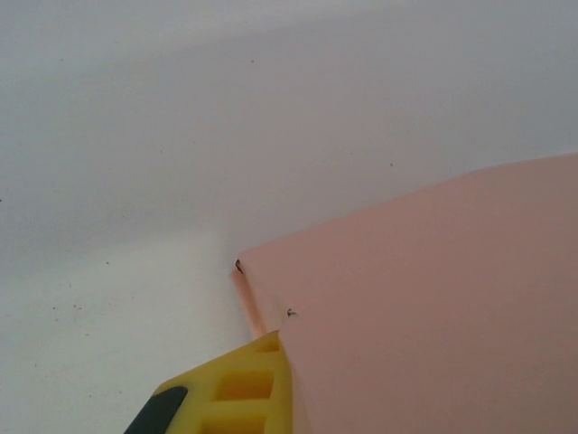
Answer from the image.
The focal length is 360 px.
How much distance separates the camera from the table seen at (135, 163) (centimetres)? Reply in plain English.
That's 20.8 cm.
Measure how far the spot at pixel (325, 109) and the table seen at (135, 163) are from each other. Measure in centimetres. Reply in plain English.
Best guess: 12.4 cm.
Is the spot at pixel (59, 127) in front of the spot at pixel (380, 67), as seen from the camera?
Yes
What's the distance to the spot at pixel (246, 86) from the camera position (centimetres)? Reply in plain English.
Approximately 22.8 cm.
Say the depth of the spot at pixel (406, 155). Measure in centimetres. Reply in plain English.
About 23.7 cm.
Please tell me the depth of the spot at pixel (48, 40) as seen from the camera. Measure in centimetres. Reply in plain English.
About 21.1 cm from the camera.
